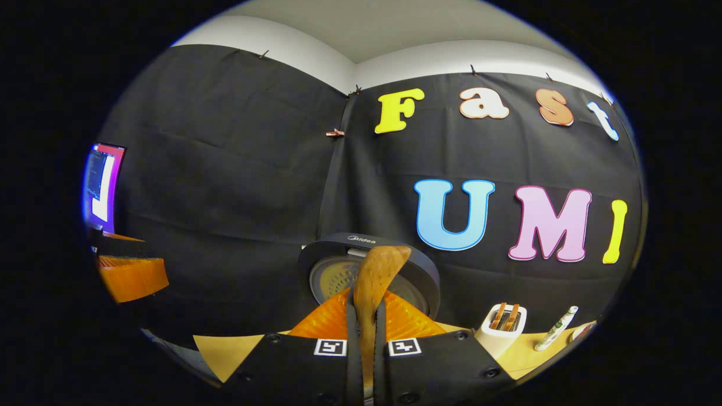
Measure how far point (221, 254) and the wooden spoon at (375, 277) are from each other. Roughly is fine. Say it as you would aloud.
ninety-six centimetres

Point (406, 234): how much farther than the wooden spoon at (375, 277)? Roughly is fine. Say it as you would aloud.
sixty-six centimetres

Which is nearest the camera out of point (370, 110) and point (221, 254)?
point (221, 254)

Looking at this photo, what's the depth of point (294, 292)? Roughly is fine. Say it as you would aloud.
seventy-six centimetres

